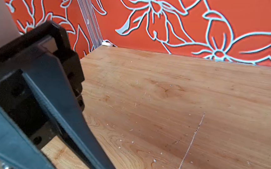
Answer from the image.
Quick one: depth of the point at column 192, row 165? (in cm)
The depth is 34.7 centimeters.
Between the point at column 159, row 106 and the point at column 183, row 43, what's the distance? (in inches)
Estimated: 10.2 inches.
